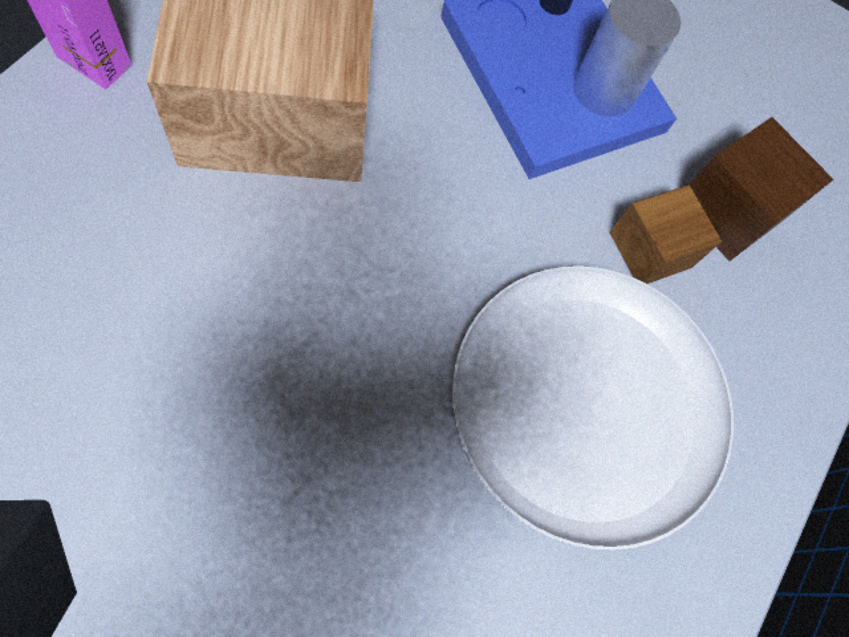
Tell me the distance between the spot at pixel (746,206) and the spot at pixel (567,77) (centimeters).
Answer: about 14 centimeters
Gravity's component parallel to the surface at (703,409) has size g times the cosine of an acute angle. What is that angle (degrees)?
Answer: about 56°
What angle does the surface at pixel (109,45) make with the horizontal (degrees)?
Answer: about 90°
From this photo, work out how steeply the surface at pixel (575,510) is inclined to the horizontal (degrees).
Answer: about 0°
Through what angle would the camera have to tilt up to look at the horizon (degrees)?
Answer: about 68°
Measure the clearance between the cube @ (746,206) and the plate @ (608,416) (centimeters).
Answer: about 6 centimeters
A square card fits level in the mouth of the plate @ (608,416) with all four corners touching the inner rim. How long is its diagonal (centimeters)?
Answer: about 16 centimeters
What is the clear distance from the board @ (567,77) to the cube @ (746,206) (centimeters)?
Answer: about 4 centimeters
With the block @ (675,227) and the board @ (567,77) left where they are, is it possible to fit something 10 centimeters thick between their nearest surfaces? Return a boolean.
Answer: false
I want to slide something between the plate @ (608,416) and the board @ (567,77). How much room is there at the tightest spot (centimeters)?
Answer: about 7 centimeters
